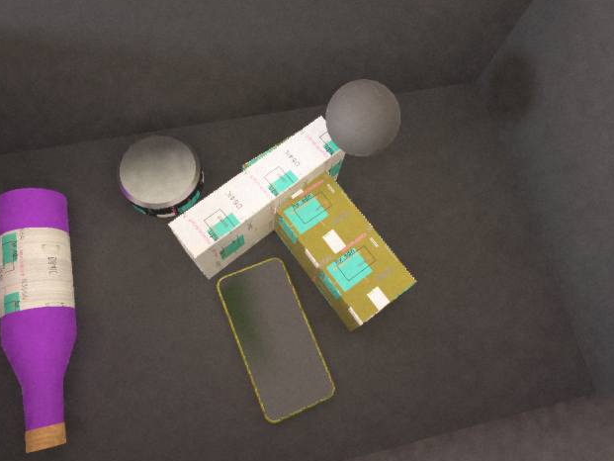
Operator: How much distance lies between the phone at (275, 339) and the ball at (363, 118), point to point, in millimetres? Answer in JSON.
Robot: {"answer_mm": 230}
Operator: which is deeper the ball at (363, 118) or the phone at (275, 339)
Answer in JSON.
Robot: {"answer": "phone"}
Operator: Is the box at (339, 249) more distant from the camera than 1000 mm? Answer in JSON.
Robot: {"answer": false}
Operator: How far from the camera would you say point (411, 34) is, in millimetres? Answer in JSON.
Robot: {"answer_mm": 463}
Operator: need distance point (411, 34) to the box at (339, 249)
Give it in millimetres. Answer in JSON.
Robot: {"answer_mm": 232}
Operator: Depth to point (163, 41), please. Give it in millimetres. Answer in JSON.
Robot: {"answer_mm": 397}
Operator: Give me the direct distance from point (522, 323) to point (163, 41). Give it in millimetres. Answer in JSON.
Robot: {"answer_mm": 452}
